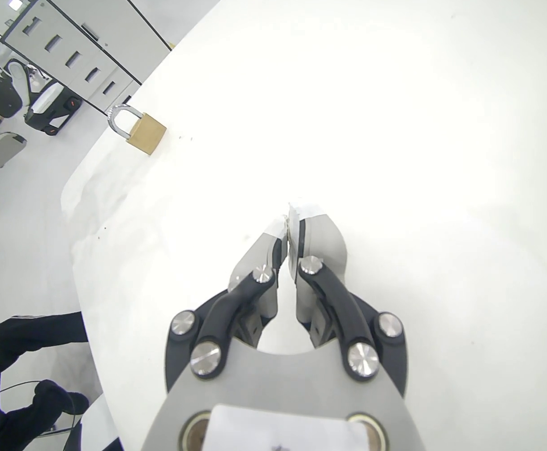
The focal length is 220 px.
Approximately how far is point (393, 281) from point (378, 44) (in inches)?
8.23

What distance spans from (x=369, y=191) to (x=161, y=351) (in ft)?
0.74

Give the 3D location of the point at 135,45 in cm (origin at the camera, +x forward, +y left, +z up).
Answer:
(151.1, 109.8, 142.7)

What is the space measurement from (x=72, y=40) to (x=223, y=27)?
1935mm

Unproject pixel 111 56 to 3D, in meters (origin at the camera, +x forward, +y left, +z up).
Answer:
(1.470, 1.261, 1.306)

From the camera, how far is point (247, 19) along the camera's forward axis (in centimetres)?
27.6

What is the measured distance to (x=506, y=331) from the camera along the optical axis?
0.10 m

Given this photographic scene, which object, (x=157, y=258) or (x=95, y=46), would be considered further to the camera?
(x=95, y=46)

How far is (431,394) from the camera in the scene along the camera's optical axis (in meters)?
0.11

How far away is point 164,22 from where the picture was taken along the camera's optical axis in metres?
2.41

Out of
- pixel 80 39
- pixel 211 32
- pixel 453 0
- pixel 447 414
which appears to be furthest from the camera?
pixel 80 39

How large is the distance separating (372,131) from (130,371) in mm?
313

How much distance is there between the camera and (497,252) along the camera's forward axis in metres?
0.11

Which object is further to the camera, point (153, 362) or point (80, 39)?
point (80, 39)

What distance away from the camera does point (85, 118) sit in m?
2.59

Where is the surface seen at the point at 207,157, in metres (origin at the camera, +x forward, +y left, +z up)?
(0.231, 0.072, 0.075)

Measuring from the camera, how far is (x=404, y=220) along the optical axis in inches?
5.26

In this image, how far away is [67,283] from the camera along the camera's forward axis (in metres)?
1.66

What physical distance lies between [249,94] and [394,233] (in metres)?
0.21

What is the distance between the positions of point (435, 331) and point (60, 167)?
360.0cm

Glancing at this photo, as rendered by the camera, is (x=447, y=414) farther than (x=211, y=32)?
No

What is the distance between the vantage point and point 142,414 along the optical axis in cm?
18.7

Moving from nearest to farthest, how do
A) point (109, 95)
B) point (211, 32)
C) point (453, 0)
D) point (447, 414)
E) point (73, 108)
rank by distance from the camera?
point (447, 414) → point (453, 0) → point (211, 32) → point (109, 95) → point (73, 108)
